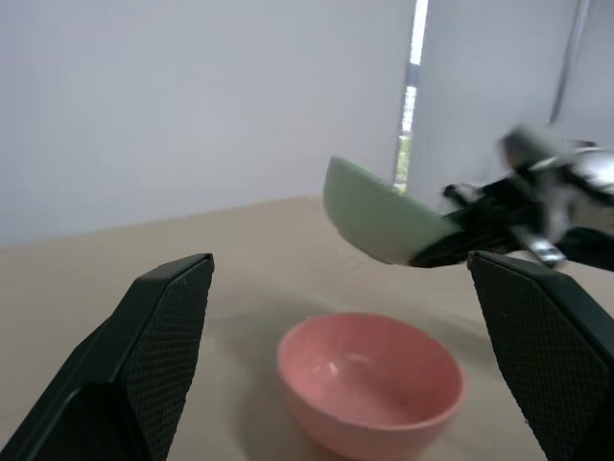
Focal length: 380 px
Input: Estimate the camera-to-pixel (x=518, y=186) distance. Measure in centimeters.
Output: In camera coordinates, pixel (x=518, y=186) has a depth of 26 centimetres.
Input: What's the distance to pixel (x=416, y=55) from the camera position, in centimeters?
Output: Relative to the camera, pixel (x=416, y=55) sits at a depth of 104 centimetres.
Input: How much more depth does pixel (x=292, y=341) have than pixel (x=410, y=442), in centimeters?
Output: Along the optical axis, pixel (x=292, y=341) is offset behind pixel (x=410, y=442) by 9 centimetres.
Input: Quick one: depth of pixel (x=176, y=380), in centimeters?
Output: The depth of pixel (x=176, y=380) is 7 centimetres.
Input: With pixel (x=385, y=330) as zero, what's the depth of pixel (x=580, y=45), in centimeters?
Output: With pixel (x=385, y=330) set to zero depth, pixel (x=580, y=45) sits at 83 centimetres.
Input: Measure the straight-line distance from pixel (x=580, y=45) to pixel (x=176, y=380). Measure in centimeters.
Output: Going straight from pixel (x=580, y=45) to pixel (x=176, y=380) covers 151 centimetres.
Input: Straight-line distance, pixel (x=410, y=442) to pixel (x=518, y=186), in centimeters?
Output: distance from pixel (x=410, y=442) to pixel (x=518, y=186) is roughly 18 centimetres
